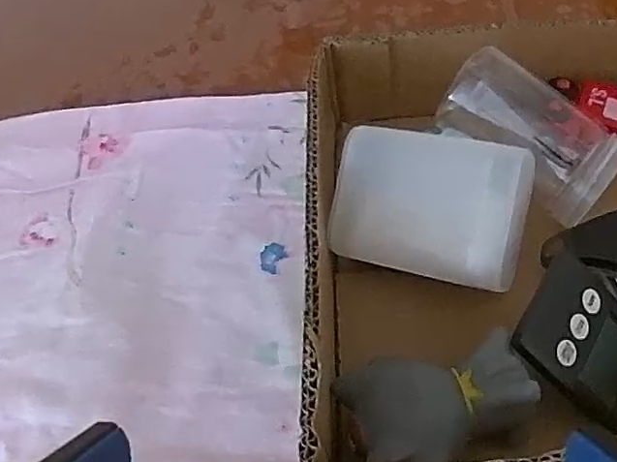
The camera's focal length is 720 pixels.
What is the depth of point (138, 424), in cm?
32.5
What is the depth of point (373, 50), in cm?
38.2
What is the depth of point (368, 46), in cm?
37.9
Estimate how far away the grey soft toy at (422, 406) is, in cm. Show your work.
Actual size: about 6.8 cm
Endpoints: (360, 436), (520, 360)
Apparent size = sqrt((520 - 360)^2 + (436 - 360)^2) = 177 px
Distance = focal length * actual size / apparent size = 720 * 6.8 / 177 = 27.7 cm
